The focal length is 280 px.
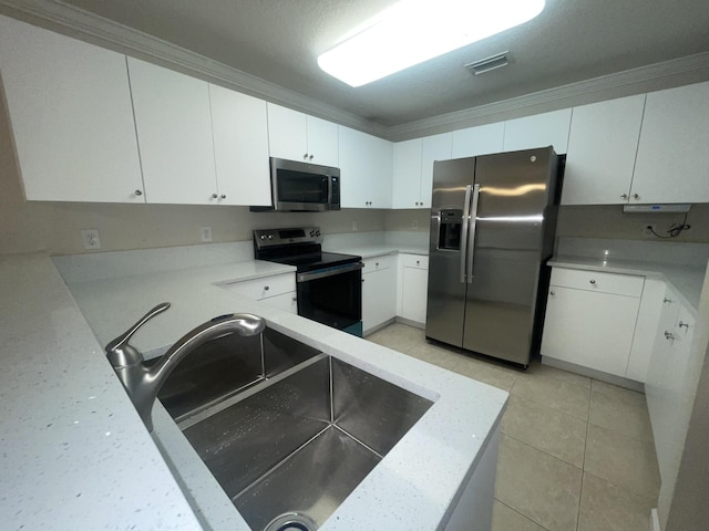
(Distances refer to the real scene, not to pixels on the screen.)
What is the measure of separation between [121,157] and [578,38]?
9.29ft

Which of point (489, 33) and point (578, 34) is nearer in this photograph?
point (489, 33)

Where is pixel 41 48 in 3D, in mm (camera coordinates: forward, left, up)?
(1235, 1380, 960)

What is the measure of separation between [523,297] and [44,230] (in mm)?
3157

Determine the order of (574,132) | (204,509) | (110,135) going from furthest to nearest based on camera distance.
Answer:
(574,132), (110,135), (204,509)

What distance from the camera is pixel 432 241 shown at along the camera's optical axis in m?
2.65

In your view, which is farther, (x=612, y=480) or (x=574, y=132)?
(x=574, y=132)

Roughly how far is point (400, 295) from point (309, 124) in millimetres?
1973

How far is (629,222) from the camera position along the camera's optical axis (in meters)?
2.33

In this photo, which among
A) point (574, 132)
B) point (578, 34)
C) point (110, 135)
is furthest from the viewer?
point (574, 132)

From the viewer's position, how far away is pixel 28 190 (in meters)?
1.27

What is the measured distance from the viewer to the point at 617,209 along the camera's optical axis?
236 centimetres

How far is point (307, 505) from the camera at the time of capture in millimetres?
767

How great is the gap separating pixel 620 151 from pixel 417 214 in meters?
1.90

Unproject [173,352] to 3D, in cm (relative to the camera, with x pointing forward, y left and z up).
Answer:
(55, 35, -17)

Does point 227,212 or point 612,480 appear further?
point 227,212

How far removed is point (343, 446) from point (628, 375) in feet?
7.75

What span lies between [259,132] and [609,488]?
2.89 metres

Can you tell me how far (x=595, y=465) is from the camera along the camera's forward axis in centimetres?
147

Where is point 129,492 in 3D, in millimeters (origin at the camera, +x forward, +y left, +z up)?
(271, 218, -220)

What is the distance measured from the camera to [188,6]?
1529 mm

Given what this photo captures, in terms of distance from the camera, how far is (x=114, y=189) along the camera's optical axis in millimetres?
1473

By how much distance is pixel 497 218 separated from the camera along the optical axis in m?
2.24
